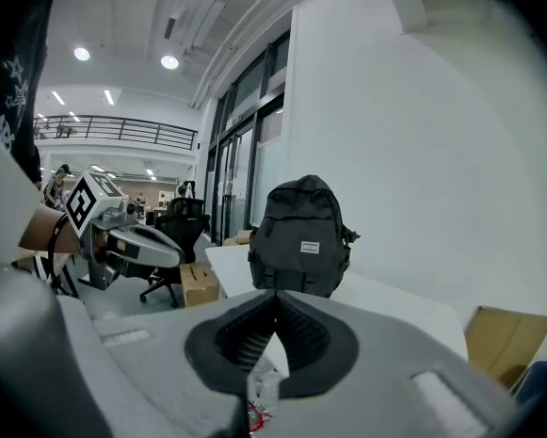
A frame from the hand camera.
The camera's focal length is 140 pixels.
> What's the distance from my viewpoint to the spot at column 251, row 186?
2.17 metres
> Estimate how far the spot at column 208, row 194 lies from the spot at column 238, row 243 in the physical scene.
3.26 metres
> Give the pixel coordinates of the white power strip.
can't see any white power strip
